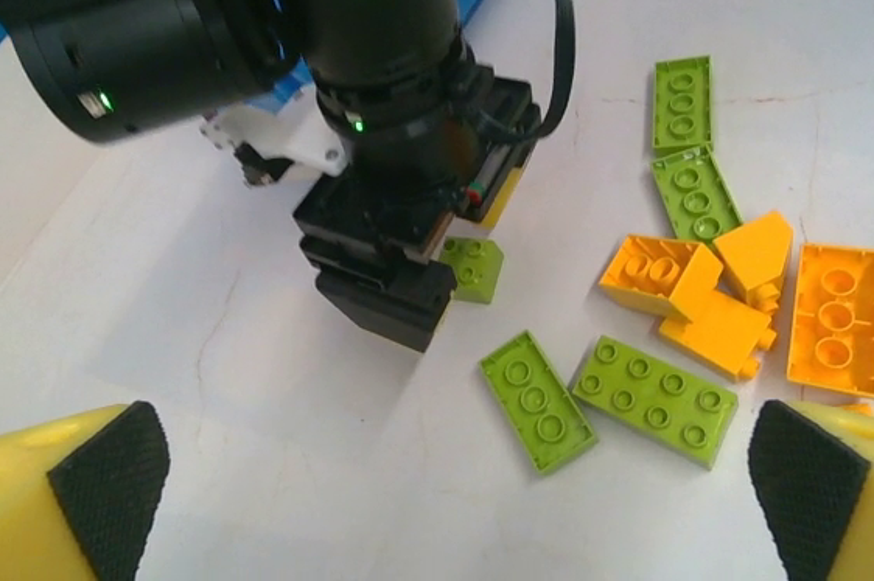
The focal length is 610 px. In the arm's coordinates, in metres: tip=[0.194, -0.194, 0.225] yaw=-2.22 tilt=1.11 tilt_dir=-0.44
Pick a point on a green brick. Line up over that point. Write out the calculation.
Green brick: at (549, 424)
Going straight down, the gripper lands at: (662, 562)
Error right in the image ≈ -0.038 m
Error up in the image ≈ 0.059 m
Image right, in the arm's axes = (cos(yaw), sin(yaw)) = (cos(-2.22), sin(-2.22)) = (-0.605, -0.797)
Image up, in the arm's axes = (-sin(yaw), cos(yaw)) = (0.797, -0.605)
Move = error right × image right + error up × image up = -0.038 × (-0.605, -0.797) + 0.059 × (0.797, -0.605) = (0.070, -0.005) m
New position = tip + move = (0.194, -0.194) + (0.070, -0.005) = (0.264, -0.199) m
Length of the move = √(0.070² + (-0.005)²) = 0.070 m
Already lined up (within 0.02 m)? 0.070 ≥ 0.02, so no
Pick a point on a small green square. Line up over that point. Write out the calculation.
Small green square: at (473, 258)
Going straight down, the gripper lands at: (662, 562)
Error right in the image ≈ -0.069 m
Error up in the image ≈ 0.151 m
Image right, in the arm's axes = (cos(yaw), sin(yaw)) = (cos(-2.22), sin(-2.22)) = (-0.605, -0.797)
Image up, in the arm's axes = (-sin(yaw), cos(yaw)) = (0.797, -0.605)
Move = error right × image right + error up × image up = -0.069 × (-0.605, -0.797) + 0.151 × (0.797, -0.605) = (0.162, -0.036) m
New position = tip + move = (0.194, -0.194) + (0.162, -0.036) = (0.356, -0.230) m
Length of the move = √(0.162² + (-0.036)²) = 0.166 m
Already lined up (within 0.02 m)? 0.166 ≥ 0.02, so no
